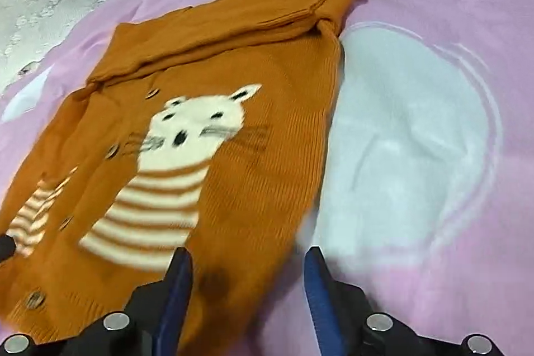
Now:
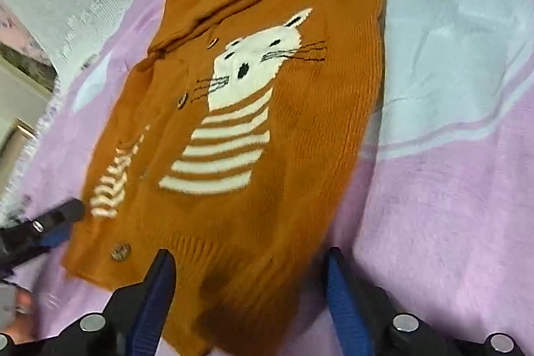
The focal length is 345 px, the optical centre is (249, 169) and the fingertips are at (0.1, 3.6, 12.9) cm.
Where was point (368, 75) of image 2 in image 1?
[307, 180]
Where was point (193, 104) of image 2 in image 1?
[123, 159]
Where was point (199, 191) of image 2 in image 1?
[119, 260]
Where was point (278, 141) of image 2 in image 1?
[207, 230]
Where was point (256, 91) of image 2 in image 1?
[190, 165]
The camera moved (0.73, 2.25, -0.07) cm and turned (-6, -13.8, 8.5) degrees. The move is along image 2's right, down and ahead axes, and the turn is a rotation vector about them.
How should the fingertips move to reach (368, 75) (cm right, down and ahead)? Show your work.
Match in image 1: (307, 180)
Lens distortion: too large to triangulate
Estimated depth ≈ 13.5 cm
Right of the camera ≈ 5.0 cm
Down from the camera ≈ -4.0 cm
From the fingertips = (right, down, depth) − fingertips = (5.0, -4.0, 13.5) − (0.1, 3.6, 12.9) = (4.9, -7.6, 0.6) cm
Between the fingers? no
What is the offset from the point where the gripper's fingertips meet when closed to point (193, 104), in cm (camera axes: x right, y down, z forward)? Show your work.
Match in image 1: (123, 159)
Lens distortion: small
Without the rotation = (123, 159) rotated by (6, 13.8, -8.5) degrees = (208, 136)
Parallax in y = 136 − 104 = 32 px
Pixels from centre = 136 − 169 = -33 px
Depth = (focal length × move down − pixels from centre × move ahead) / parallax = (345 × 2.25 − (-33) × (-0.07)) / 32 = (776.25 − 2.31) / 32 = 773.94 / 32 = 24.2 cm
Right of the camera ≈ -4.0 cm
Down from the camera ≈ -4.7 cm
From the fingertips = (right, down, depth) − fingertips = (-4.0, -4.7, 24.2) − (0.1, 3.6, 12.9) = (-4.1, -8.3, 11.3) cm
Between the fingers? no
